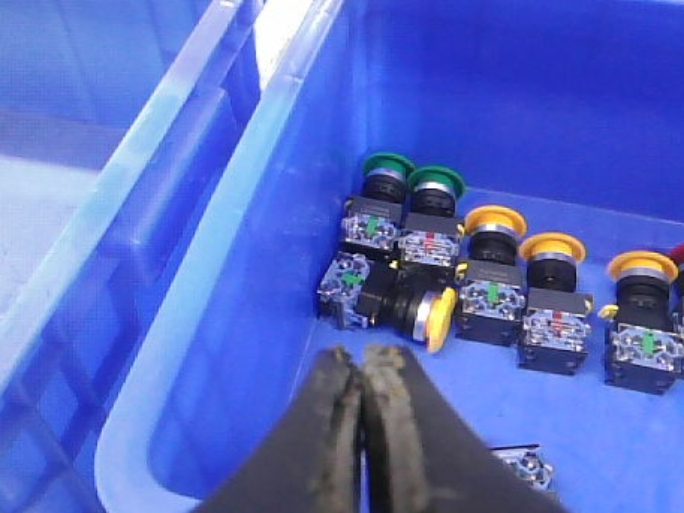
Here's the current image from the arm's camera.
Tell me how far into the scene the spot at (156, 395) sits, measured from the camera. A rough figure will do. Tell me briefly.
About 0.23 meters from the camera.
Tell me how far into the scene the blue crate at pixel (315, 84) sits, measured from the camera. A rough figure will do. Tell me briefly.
About 0.35 meters from the camera.
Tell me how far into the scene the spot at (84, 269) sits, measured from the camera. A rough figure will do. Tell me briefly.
About 0.27 meters from the camera.
